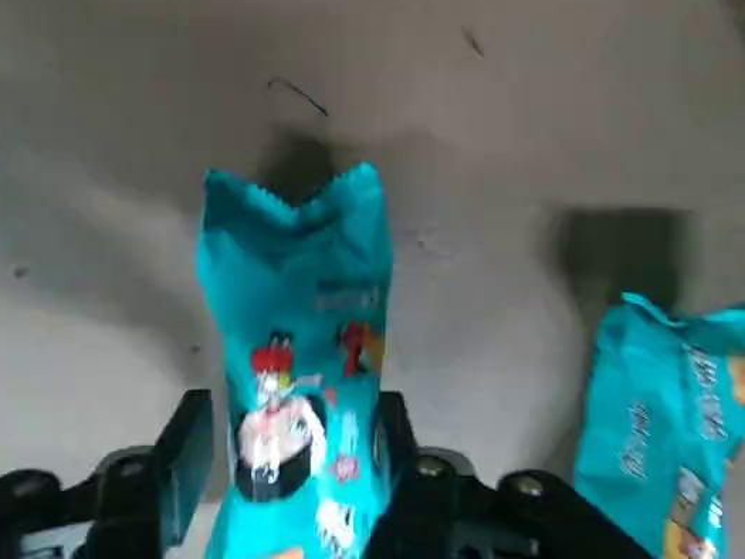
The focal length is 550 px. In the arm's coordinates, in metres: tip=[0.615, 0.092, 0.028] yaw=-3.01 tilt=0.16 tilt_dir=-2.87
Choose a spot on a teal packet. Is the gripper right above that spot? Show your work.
Teal packet: at (294, 278)
Where the gripper would land: (296, 413)
Error right in the image: about -0.002 m
Error up in the image: about 0.042 m
Image right, in the arm's axes = (cos(yaw), sin(yaw)) = (cos(-3.01), sin(-3.01)) = (-0.991, -0.131)
Image up, in the arm's axes = (-sin(yaw), cos(yaw)) = (0.131, -0.991)
Move = error right * image right + error up * image up = -0.002 * (-0.991, -0.131) + 0.042 * (0.131, -0.991) = (0.007, -0.041) m
Target = tip + move = (0.615, 0.092) + (0.007, -0.041) = (0.622, 0.051) m
Distance to move = sqrt(0.007^2 + (-0.041)^2) = 0.042 m
Lined up (within 0.02 m)? 0.042 >= 0.02, so no
